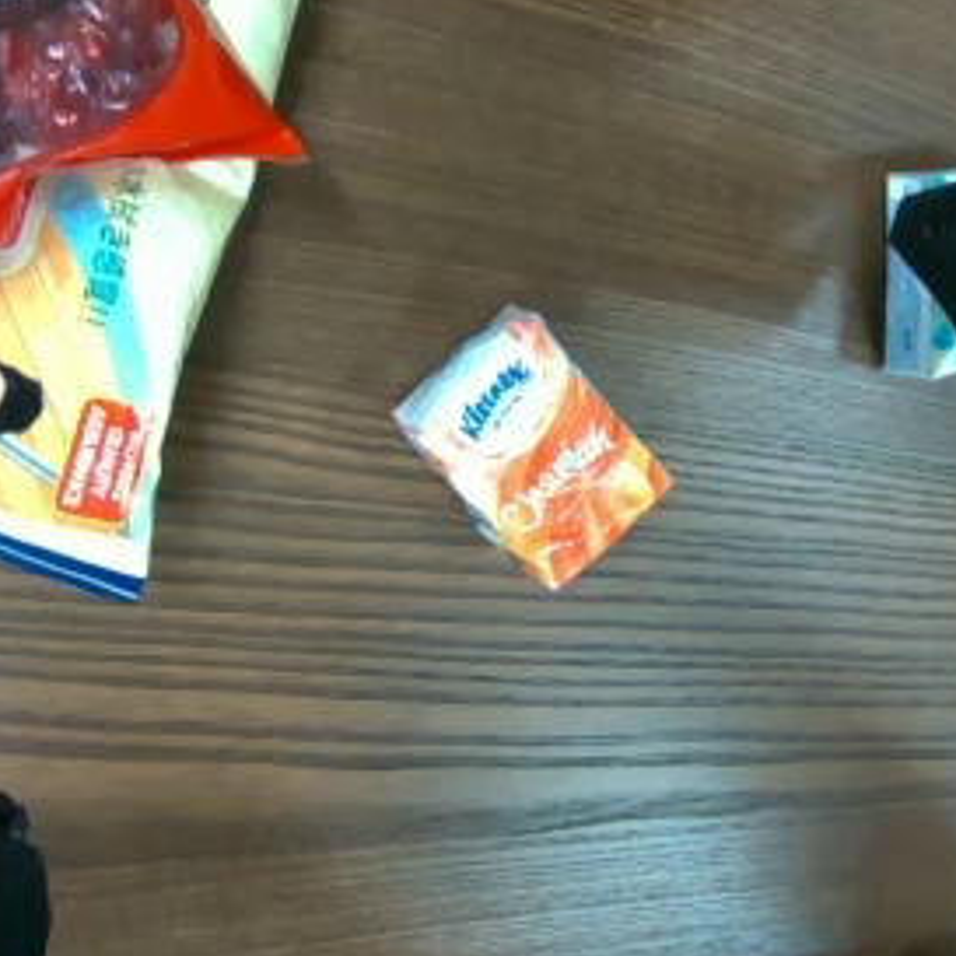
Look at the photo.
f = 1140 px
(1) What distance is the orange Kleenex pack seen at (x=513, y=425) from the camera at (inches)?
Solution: 13.0 in.
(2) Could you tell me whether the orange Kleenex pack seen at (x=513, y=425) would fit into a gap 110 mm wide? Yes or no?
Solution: Yes.
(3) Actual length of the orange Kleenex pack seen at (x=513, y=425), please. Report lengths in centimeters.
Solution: 7.4 cm.
